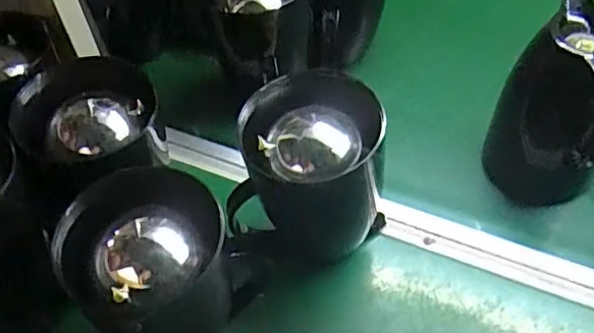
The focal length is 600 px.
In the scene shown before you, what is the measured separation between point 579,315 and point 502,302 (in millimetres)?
76

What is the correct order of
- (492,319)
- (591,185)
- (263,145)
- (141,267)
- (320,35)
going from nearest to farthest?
1. (141,267)
2. (263,145)
3. (492,319)
4. (591,185)
5. (320,35)

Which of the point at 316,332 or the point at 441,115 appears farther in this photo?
the point at 441,115

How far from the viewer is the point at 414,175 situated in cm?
71.9

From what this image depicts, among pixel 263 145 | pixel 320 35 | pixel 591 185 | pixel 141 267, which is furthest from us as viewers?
pixel 320 35

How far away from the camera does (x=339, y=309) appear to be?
600 mm

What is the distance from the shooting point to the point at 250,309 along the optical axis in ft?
1.977

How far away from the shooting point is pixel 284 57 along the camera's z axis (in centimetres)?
71.5

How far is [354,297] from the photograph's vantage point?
23.92 inches

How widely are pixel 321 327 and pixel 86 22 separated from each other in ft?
1.432

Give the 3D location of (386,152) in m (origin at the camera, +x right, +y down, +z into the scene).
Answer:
(0.109, -0.017, 0.726)

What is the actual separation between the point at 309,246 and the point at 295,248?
0.56 inches

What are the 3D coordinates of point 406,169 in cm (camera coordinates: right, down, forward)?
(13.2, 0.4, 72.1)

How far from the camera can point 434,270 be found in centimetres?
64.1

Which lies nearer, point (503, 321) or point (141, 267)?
point (141, 267)

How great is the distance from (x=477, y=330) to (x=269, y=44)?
39.6 centimetres

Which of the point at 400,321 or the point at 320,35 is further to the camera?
the point at 320,35

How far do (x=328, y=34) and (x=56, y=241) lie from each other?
0.414 meters

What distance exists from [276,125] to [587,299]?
371 millimetres

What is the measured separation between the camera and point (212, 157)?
75.4 cm

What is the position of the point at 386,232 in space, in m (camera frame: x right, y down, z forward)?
(0.100, 0.074, 0.667)

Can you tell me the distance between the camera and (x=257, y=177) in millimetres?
555

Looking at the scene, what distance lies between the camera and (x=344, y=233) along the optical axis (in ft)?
2.004
